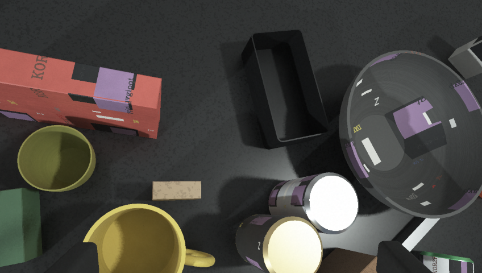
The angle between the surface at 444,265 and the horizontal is 50 degrees.
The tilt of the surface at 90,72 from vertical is 90 degrees.
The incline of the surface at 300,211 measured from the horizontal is 90 degrees.
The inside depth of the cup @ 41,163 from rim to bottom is 6 cm.
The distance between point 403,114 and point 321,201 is 28 cm.
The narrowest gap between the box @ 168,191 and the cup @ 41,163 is 7 cm.
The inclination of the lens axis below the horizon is 71 degrees.
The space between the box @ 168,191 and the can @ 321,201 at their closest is 10 cm.
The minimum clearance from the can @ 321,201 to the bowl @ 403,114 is 4 cm.
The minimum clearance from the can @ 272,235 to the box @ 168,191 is 7 cm.
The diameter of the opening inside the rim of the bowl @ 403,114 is 23 cm.
